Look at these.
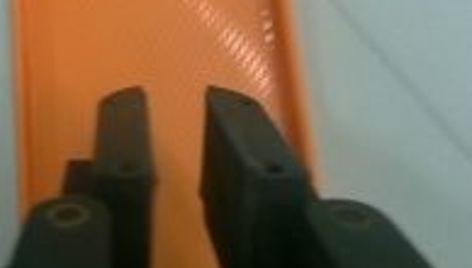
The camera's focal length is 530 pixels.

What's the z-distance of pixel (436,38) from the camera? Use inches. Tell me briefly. Pixel (436,38) sits about 6.3 inches away.
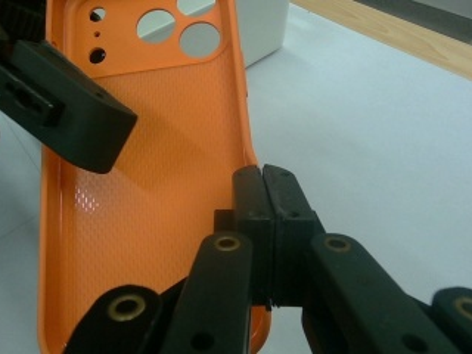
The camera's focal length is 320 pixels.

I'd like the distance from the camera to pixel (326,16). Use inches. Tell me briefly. Roughly 18.3 inches from the viewpoint.
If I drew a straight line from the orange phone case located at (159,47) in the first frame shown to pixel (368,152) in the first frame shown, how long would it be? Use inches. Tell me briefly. Roughly 2.5 inches.
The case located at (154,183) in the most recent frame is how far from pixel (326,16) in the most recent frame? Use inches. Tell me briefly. Just about 18.0 inches.
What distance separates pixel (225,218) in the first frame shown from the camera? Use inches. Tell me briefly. About 3.4 inches from the camera.
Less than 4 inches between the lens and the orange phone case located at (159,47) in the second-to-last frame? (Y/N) N.
